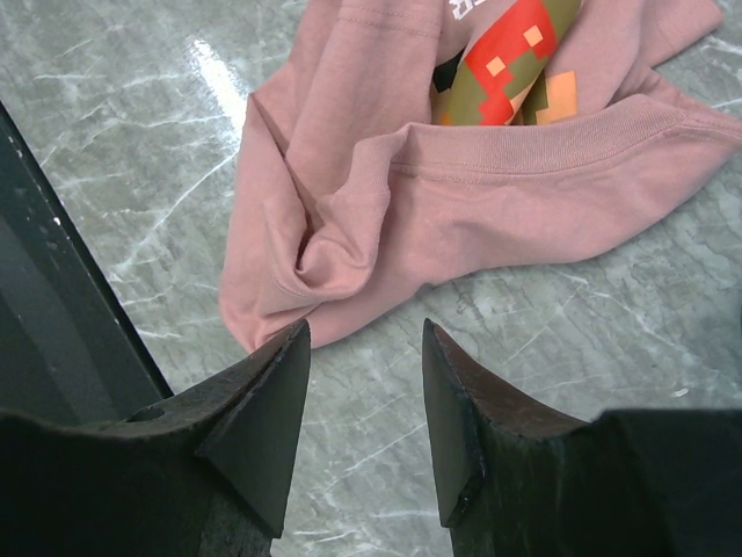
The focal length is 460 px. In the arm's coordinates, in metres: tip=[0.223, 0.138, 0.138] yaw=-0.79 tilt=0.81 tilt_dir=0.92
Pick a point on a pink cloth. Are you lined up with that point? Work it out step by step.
Pink cloth: at (366, 203)
Going straight down, the gripper lands at: (397, 298)
Error right in the image ≈ -0.010 m
Error up in the image ≈ 0.048 m
Image right, in the arm's axes = (cos(yaw), sin(yaw)) = (cos(-0.79), sin(-0.79)) = (0.704, -0.710)
Image up, in the arm's axes = (-sin(yaw), cos(yaw)) = (0.710, 0.704)
Move = error right × image right + error up × image up = -0.010 × (0.704, -0.710) + 0.048 × (0.710, 0.704) = (0.027, 0.041) m
Target = tip + move = (0.223, 0.138) + (0.027, 0.041) = (0.250, 0.179) m
Length of the move = √(0.027² + 0.041²) = 0.049 m
Lined up (within 0.02 m)? 0.049 ≥ 0.02, so no
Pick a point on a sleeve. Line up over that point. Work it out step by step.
Sleeve: at (676, 23)
Going straight down, the gripper lands at: (397, 298)
Error right in the image ≈ 0.146 m
Error up in the image ≈ 0.146 m
Image right, in the arm's axes = (cos(yaw), sin(yaw)) = (cos(-0.79), sin(-0.79)) = (0.704, -0.710)
Image up, in the arm's axes = (-sin(yaw), cos(yaw)) = (0.710, 0.704)
Move = error right × image right + error up × image up = 0.146 × (0.704, -0.710) + 0.146 × (0.710, 0.704) = (0.206, -0.001) m
Target = tip + move = (0.223, 0.138) + (0.206, -0.001) = (0.429, 0.137) m
Length of the move = √(0.206² + (-0.001)²) = 0.206 m
Lined up before the move (within 0.02 m)? 0.206 ≥ 0.02, so no
